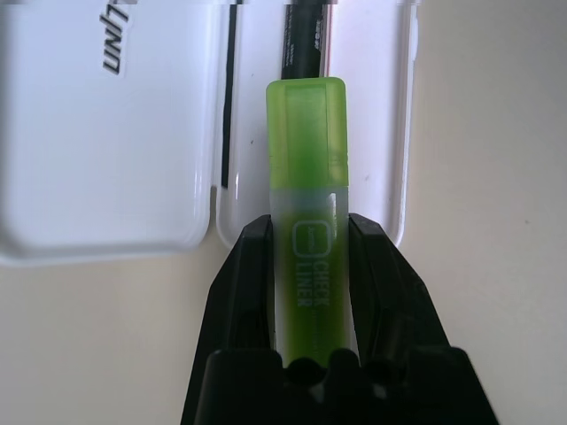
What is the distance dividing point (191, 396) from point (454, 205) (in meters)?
0.14

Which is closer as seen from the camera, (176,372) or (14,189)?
(14,189)

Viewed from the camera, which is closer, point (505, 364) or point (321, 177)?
point (321, 177)

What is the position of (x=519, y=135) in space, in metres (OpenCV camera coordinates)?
(0.105, -0.035, 0.154)

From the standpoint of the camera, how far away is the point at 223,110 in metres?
0.17

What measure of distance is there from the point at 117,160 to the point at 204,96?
0.174ft

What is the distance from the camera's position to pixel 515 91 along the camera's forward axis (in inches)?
6.08

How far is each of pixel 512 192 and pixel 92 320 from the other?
217 mm

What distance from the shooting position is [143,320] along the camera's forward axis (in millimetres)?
181

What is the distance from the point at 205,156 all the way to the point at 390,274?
0.360 ft

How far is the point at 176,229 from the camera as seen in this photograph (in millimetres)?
155

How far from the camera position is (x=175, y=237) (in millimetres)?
154

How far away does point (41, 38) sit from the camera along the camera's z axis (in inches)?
4.57

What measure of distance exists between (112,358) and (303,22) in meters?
0.19

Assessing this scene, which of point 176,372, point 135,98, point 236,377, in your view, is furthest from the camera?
point 176,372

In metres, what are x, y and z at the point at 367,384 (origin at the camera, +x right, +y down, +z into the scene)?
(0.014, 0.028, 0.058)

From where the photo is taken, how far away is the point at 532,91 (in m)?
0.15

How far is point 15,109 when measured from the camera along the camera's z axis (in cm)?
11.1

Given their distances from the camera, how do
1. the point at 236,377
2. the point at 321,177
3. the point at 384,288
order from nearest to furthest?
the point at 236,377
the point at 384,288
the point at 321,177

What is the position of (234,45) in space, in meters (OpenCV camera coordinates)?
(-0.025, -0.084, 0.173)

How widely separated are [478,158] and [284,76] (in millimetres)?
96

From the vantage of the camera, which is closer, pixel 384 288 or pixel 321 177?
pixel 384 288

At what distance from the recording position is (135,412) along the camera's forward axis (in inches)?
7.15
